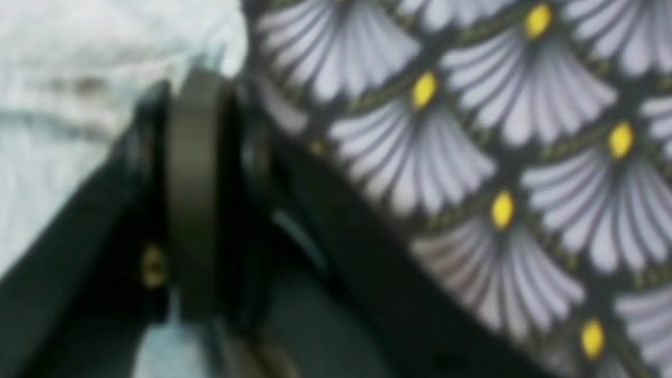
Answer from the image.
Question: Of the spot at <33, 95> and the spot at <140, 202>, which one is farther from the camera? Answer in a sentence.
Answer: Of the two, the spot at <140, 202> and the spot at <33, 95>, the farther is the spot at <33, 95>.

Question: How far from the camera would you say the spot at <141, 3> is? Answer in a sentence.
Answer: The spot at <141, 3> lies at roughly 0.118 m from the camera.

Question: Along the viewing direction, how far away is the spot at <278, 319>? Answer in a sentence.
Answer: The distance from the camera to the spot at <278, 319> is 0.098 m.

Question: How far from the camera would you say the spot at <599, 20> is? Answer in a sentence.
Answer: In camera coordinates, the spot at <599, 20> has a depth of 0.128 m.

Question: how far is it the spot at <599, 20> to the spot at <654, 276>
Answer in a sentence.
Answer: Taking depth into account, the spot at <599, 20> and the spot at <654, 276> are 0.052 m apart.

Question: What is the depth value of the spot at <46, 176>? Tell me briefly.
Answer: The depth of the spot at <46, 176> is 0.114 m.

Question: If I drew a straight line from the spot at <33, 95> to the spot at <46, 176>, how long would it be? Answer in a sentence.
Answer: Taking depth into account, the spot at <33, 95> and the spot at <46, 176> are 0.018 m apart.

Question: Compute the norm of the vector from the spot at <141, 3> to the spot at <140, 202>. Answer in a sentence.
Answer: In the real scene, the spot at <141, 3> and the spot at <140, 202> are separated by 0.054 m, point to point.

